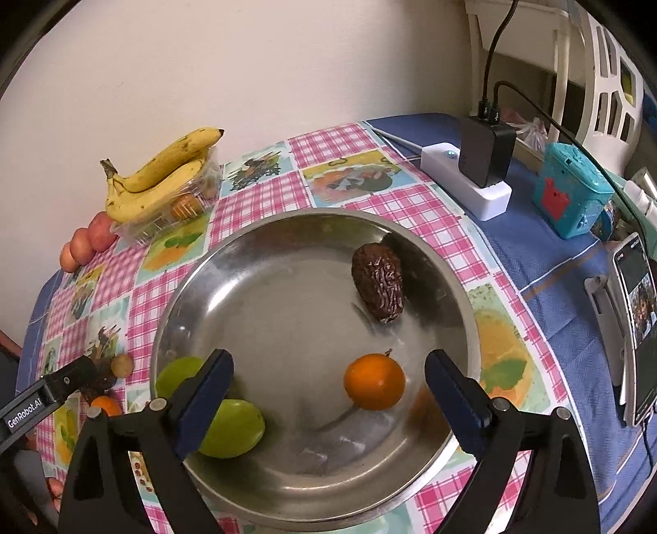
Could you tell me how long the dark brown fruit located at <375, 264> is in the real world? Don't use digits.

Five centimetres

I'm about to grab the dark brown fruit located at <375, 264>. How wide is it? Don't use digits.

Three centimetres

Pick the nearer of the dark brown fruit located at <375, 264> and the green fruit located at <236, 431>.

The green fruit

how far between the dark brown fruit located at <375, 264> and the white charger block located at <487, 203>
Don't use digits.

Fourteen centimetres

